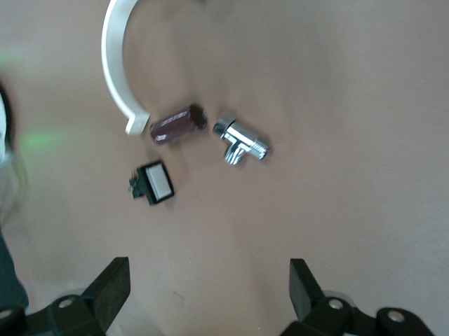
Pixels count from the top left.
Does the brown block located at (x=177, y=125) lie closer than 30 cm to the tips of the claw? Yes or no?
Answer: Yes
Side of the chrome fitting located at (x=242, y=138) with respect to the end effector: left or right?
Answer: right
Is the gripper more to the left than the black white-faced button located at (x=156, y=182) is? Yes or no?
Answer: No
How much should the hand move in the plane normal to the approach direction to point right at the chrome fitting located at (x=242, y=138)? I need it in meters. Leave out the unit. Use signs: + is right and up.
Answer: (0.026, 0.084)
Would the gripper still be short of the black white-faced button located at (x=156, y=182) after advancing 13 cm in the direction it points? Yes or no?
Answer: Yes
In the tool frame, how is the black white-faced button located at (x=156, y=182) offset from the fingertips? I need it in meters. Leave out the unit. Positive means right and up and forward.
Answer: (-0.076, 0.033, 0.172)
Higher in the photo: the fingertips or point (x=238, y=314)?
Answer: The fingertips
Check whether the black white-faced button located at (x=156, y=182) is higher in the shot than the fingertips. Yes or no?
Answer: Yes
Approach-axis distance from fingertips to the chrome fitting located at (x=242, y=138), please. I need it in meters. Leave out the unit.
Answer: 0.114
